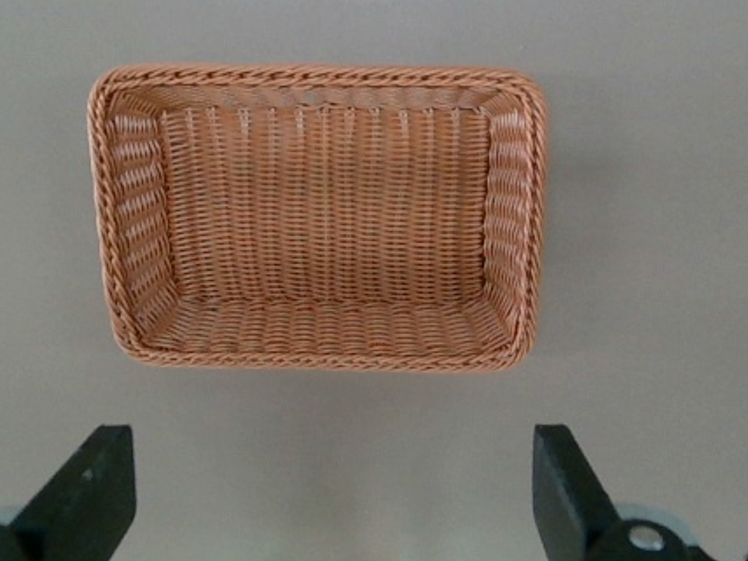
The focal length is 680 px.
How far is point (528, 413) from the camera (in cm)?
61.7
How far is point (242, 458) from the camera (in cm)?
63.4
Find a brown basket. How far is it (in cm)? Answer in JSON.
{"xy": [299, 215], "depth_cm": 57.7}
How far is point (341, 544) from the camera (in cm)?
65.3
